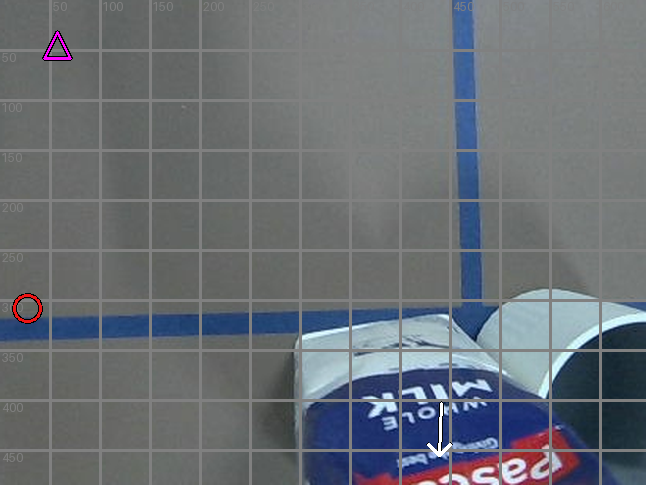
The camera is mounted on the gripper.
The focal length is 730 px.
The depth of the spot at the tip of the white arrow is 18.1 centimeters.
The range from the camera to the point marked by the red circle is 32.4 centimeters.
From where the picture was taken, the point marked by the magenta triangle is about 31.5 centimeters away.
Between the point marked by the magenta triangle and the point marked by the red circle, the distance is 11.4 centimeters.
